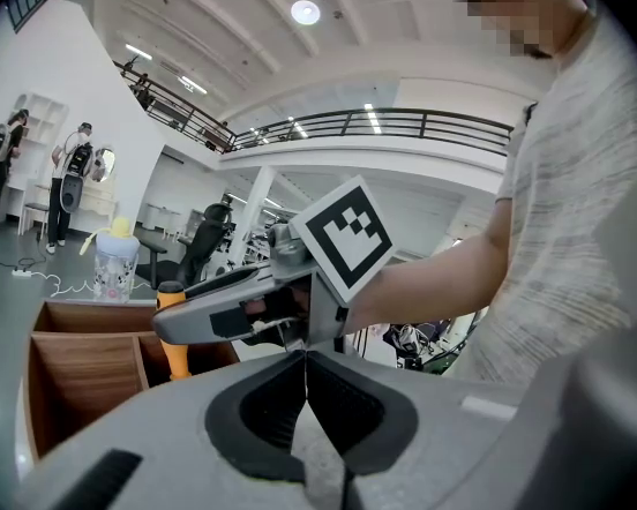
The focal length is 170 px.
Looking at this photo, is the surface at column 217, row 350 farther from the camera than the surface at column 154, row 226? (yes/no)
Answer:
no
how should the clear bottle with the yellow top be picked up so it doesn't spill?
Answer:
keep it upright, grip gently
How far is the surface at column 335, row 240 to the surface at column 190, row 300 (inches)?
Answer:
4.3 inches
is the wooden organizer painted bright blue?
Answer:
no, it's brown
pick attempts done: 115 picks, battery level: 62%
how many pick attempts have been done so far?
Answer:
115 picks have been done so far.
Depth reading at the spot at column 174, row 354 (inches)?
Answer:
3.9 inches
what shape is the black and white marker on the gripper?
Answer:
it's a square.
